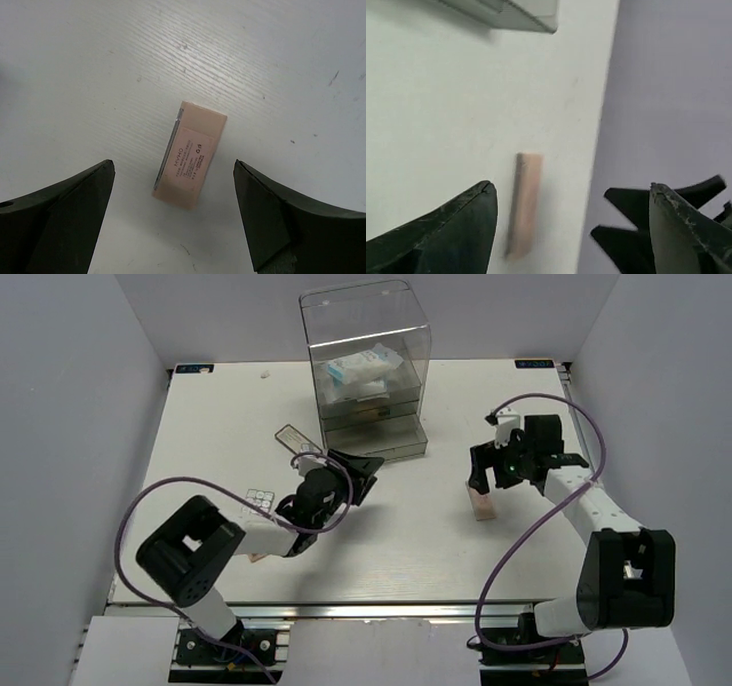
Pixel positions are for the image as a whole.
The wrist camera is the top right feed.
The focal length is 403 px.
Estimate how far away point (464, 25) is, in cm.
27.7
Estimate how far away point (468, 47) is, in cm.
28.5
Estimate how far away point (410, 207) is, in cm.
24.5
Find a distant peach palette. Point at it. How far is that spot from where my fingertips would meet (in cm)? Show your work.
Where the fingertips would meet: pixel (572, 191), depth ≈ 14.9 cm
Distant peach palette: pixel (525, 203), depth ≈ 39.4 cm
Forward = object depth - fingertip depth = 39.4 - 14.9 = 24.5 cm
Right of the fingertips ≈ -5.4 cm
Down from the fingertips ≈ 4.0 cm
Distance = sqrt(forward^2 + right^2 + down^2) = sqrt(24.5^2 + (-5.4)^2 + 4.0^2) = 25.4 cm
